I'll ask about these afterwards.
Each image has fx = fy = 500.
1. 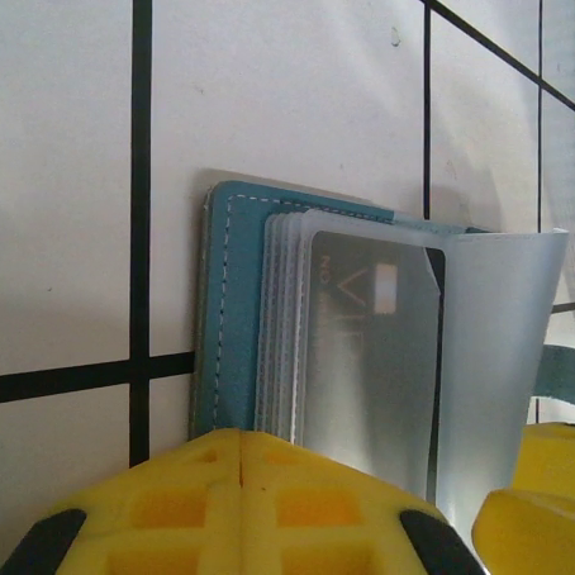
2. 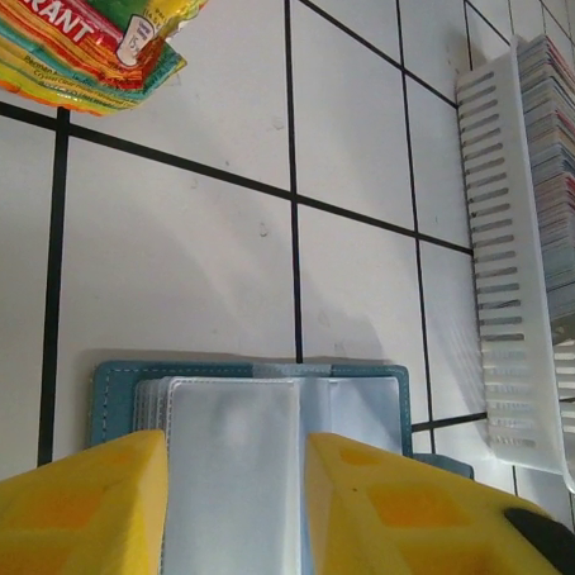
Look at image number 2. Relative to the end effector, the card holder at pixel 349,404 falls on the right.
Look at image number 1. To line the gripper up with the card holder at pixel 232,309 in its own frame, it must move 0.026m up.
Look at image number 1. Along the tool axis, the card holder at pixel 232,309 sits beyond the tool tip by 0.010m.
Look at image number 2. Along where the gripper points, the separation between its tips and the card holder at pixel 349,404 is 0.087m.
